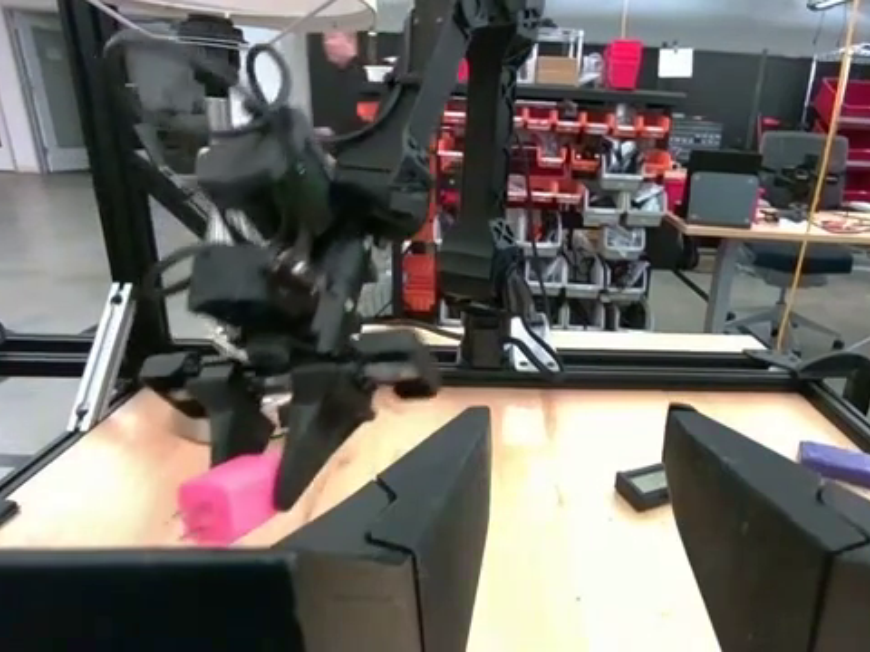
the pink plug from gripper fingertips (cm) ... 23.8
